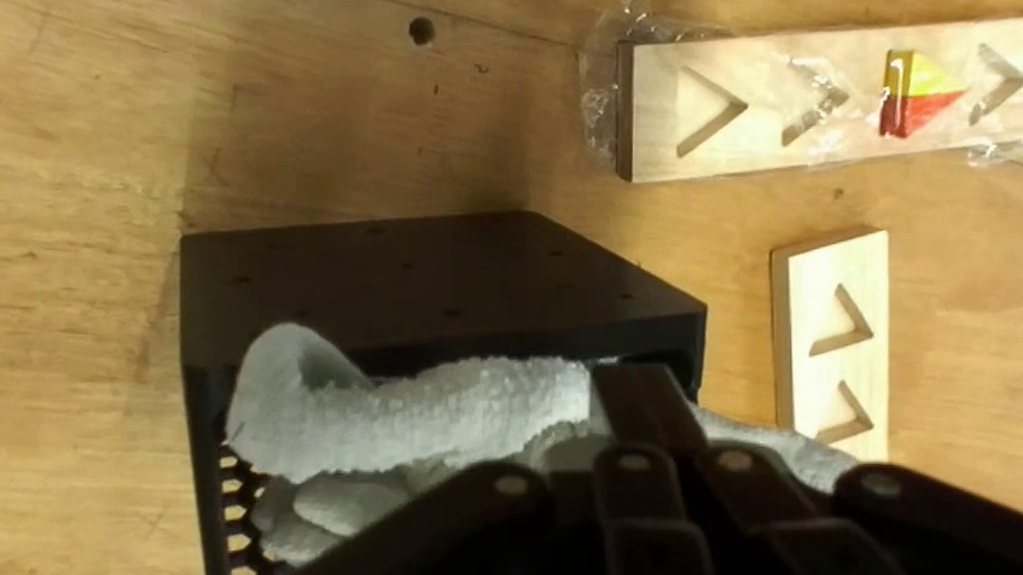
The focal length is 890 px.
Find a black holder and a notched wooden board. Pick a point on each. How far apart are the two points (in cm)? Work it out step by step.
Black holder: pixel (418, 269), depth ≈ 27.1 cm
Notched wooden board: pixel (756, 103), depth ≈ 35.6 cm
Difference across the image ≈ 14.8 cm
Depth difference = 35.6 - 27.1 = 8.5 cm
Distance = √(difference across the image² + depth difference²) = √(14.8² + 8.5²) = 17.1 cm
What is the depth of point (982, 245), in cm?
43.4
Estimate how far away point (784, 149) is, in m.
0.366
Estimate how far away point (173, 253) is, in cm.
31.9
